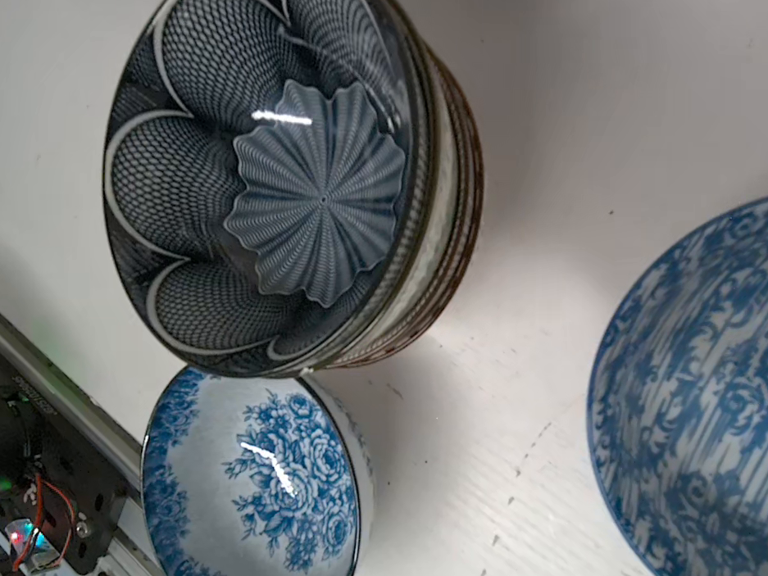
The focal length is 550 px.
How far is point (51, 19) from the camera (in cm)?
34.5
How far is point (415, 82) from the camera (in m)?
0.136
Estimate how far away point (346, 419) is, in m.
0.213
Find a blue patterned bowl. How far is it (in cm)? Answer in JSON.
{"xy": [287, 174], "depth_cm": 20.2}
